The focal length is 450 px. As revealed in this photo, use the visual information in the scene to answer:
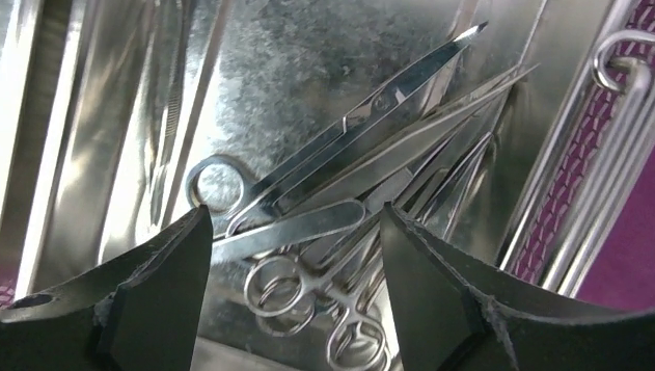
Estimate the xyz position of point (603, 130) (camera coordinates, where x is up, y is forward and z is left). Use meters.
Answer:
(0.016, 0.130, -0.077)

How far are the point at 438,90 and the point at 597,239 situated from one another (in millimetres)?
80

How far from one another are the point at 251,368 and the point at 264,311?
3.2cm

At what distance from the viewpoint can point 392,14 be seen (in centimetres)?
17.5

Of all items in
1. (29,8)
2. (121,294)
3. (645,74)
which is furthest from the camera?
(29,8)

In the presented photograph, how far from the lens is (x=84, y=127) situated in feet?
0.58

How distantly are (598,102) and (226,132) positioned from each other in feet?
0.43

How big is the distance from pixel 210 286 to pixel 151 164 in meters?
0.06

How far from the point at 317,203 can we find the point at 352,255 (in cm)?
2.9

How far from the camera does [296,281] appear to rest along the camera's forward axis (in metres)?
0.20

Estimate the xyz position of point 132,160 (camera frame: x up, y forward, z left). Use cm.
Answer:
(1.1, 18.9, 8.5)

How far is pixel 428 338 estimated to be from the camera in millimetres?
99

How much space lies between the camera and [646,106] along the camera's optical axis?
12.3 cm

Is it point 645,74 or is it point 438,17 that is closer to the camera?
point 645,74

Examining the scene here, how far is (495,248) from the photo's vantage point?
164mm

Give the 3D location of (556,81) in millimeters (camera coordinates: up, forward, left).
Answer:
(41, 178, -89)

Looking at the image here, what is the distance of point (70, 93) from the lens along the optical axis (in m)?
0.14

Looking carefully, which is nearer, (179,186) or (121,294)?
(121,294)

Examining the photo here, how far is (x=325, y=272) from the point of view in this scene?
0.20 metres

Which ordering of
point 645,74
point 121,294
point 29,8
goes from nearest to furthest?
point 121,294, point 645,74, point 29,8

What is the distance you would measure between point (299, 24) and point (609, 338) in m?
0.15

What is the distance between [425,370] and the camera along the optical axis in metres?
0.10
